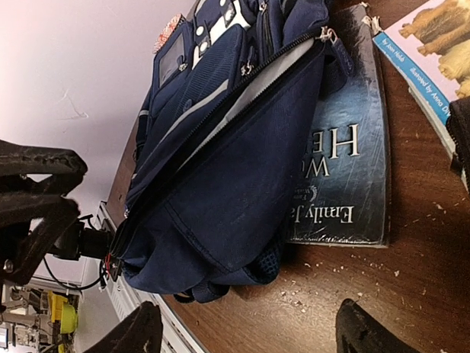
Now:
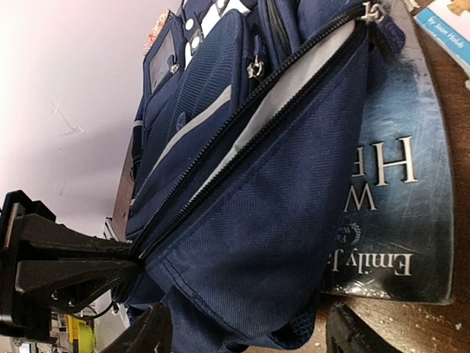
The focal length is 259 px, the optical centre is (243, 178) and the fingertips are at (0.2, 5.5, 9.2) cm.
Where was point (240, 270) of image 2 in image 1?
[225, 207]
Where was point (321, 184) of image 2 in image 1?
[283, 145]
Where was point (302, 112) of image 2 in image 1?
[271, 98]
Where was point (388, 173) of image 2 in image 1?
[339, 149]
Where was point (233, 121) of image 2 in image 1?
[224, 102]
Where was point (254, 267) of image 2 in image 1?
[235, 205]
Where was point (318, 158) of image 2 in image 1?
[281, 128]
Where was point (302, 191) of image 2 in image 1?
[269, 150]
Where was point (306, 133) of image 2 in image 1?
[274, 112]
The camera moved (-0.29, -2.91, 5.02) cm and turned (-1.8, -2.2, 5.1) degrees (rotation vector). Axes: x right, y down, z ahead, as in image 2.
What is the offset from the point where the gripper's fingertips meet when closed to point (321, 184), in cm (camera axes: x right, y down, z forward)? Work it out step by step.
Match in image 1: (283, 145)
Lens distortion: small
With the camera's turn undone = (283, 145) rotated by (1.8, 2.2, -5.1) degrees = (290, 133)
Disparity in y = 133 - 184 = -51 px
Pixels from centre = 133 - 178 = -45 px
Depth = (focal length * move down - pixels from centre * move ahead) / disparity = (259 * (-2.91) - (-45) * 5.02) / (-51) = (-753.69 - (-225.9)) / (-51) = -527.79 / (-51) = 10.3 cm
Right of the camera: about 3.3 cm
Down from the camera: about 0.2 cm
Offset = (right, down, depth) - fingertips = (3.3, 0.2, 10.3) - (0.2, 5.5, 9.2) = (3.1, -5.3, 1.1) cm
Between the fingers? no
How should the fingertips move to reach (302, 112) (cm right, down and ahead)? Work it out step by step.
Match in image 1: (271, 98)
Lens distortion: too large to triangulate
Depth: about 9.6 cm
Right of the camera = (x - centre x) * depth / focal length = (302 - 243) * 9.6 / 259 = 2.2 cm
Down from the camera = (y - centre y) * depth / focal length = (112 - 178) * 9.6 / 259 = -2.4 cm
Offset = (right, down, depth) - fingertips = (2.2, -2.4, 9.6) - (0.2, 5.5, 9.2) = (2.0, -7.9, 0.4) cm
Between the fingers? no
